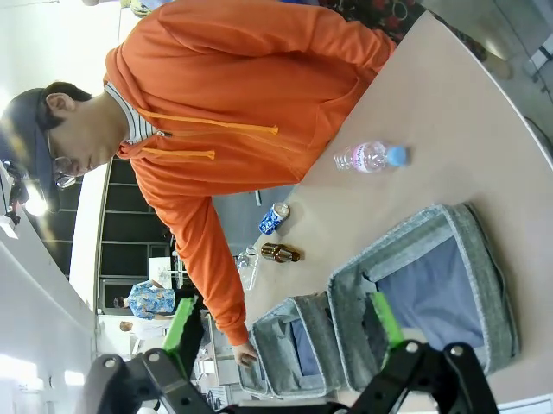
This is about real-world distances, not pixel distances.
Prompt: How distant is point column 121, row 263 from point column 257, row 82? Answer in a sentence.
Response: Point column 121, row 263 lies at a distance from point column 257, row 82 of about 266.7 inches.

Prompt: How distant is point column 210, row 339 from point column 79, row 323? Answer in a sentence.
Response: Point column 210, row 339 lies at a distance from point column 79, row 323 of about 136.9 inches.

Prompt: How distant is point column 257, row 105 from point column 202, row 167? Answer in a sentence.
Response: Point column 257, row 105 lies at a distance from point column 202, row 167 of about 7.2 inches.

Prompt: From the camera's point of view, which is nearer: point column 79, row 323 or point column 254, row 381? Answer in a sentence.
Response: Between point column 79, row 323 and point column 254, row 381, the lens is nearest to point column 254, row 381.

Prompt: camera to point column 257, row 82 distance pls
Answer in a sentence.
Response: As far as I can tell, point column 257, row 82 is 21.0 inches from the camera.

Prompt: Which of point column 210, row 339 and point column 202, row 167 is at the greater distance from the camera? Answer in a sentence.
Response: Of point column 210, row 339 and point column 202, row 167, the one farther from the camera is point column 210, row 339.

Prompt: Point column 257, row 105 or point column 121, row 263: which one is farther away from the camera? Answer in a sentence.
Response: Looking at point column 257, row 105 and point column 121, row 263, the one further back is point column 121, row 263.

